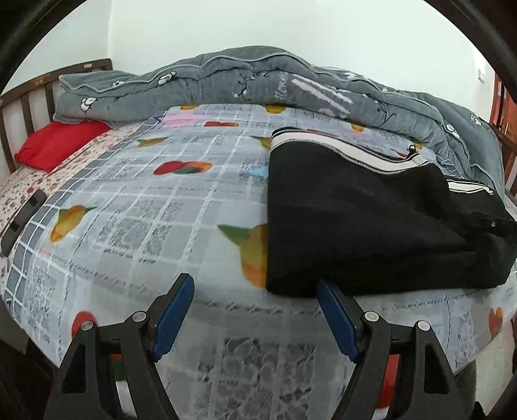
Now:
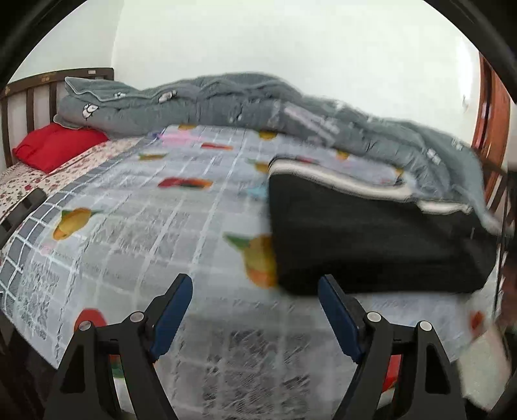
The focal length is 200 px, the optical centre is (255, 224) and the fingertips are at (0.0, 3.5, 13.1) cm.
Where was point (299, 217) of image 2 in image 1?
[299, 202]
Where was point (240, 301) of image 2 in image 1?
[234, 304]
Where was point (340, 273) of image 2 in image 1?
[342, 270]
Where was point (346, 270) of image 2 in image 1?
[349, 266]
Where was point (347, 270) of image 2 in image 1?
[350, 266]
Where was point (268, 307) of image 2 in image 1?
[266, 311]
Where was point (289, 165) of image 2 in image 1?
[290, 136]
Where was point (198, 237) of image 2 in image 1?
[191, 230]
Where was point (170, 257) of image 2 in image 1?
[158, 255]
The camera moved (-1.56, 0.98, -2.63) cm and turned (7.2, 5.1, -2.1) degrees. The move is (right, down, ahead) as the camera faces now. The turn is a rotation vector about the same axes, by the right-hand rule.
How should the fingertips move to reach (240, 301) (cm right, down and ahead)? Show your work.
Match in image 1: (234, 304)
Lens distortion: small
Without the rotation = (234, 304) rotated by (-7.2, -5.1, 2.1) degrees = (210, 335)
Parallax in y = 335 - 301 = 34 px
Pixels from centre = 335 - 224 = 111 px
Depth = (focal length * move down - pixels from centre * move ahead) / parallax = (200 * 0.98 - 111 * (-2.63)) / 34 = (196 - (-291.93)) / 34 = 487.93 / 34 = 14.4 cm
Right of the camera ≈ -1.1 cm
Down from the camera ≈ 5.9 cm
From the fingertips = (right, down, depth) - fingertips = (-1.1, 5.9, 14.4) - (0.0, 3.5, 13.1) = (-1.1, 2.4, 1.3) cm
If I closed now, would that point be between the fingertips? no
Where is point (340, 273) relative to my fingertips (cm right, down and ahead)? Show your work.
Match in image 1: (342, 270)
Lens distortion: small
Without the rotation = (342, 270) rotated by (-7.2, -5.1, 2.1) degrees = (322, 298)
Parallax in y = 298 - 273 = 25 px
Pixels from centre = 298 - 224 = 74 px
Depth = (focal length * move down - pixels from centre * move ahead) / parallax = (200 * 0.98 - 74 * (-2.63)) / 25 = (196 - (-194.62)) / 25 = 390.62 / 25 = 15.6 cm
Right of the camera ≈ 7.3 cm
Down from the camera ≈ 4.2 cm
From the fingertips = (right, down, depth) - fingertips = (7.3, 4.2, 15.6) - (0.0, 3.5, 13.1) = (7.3, 0.7, 2.5) cm
If I closed now, would that point be between the fingertips? no
